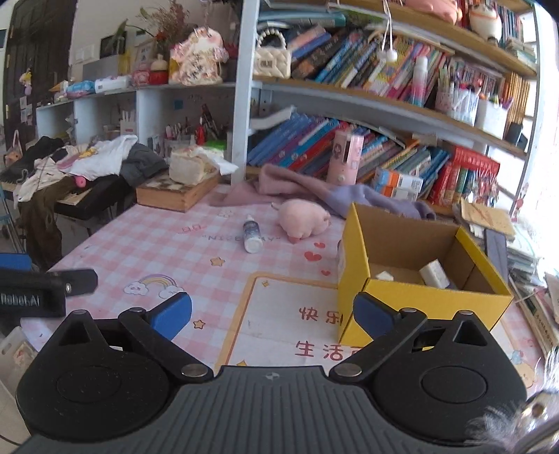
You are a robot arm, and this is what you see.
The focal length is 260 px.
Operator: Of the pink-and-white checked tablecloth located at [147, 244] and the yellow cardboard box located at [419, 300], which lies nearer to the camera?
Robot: yellow cardboard box
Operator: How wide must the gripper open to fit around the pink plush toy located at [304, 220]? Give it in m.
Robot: 0.102
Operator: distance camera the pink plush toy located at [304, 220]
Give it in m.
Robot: 0.514
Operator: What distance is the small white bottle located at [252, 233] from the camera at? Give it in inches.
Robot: 19.0
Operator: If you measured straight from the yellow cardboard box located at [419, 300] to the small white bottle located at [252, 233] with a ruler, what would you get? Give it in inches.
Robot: 12.4
